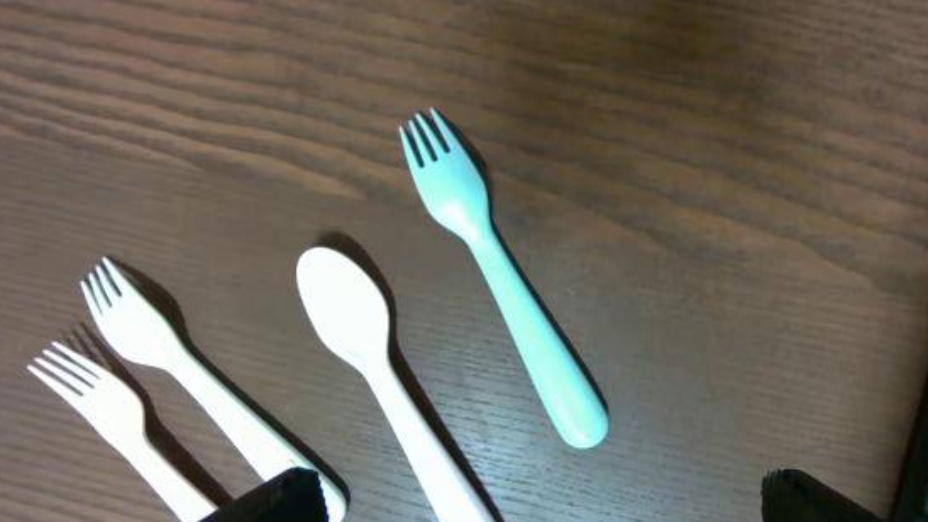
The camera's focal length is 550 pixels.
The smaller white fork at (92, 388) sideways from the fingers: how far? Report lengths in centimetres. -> 20.3 to the left
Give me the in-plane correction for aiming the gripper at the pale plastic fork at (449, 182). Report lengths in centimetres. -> 3.5 to the left; 1.7 up
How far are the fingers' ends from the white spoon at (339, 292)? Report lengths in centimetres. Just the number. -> 16.7
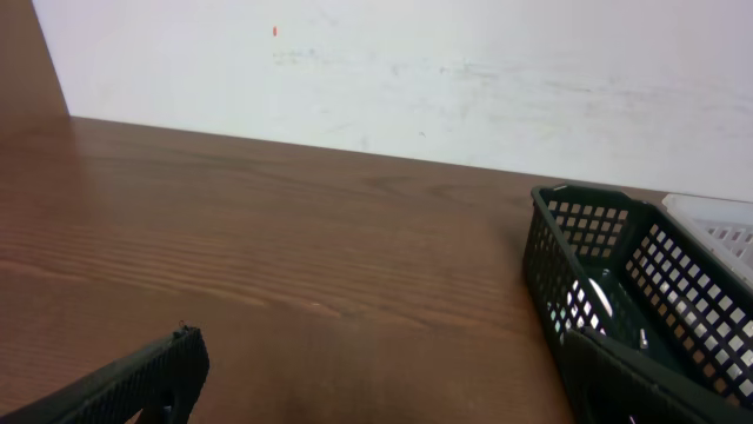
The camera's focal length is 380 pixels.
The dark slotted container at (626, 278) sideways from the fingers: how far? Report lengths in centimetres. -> 25.2 to the right
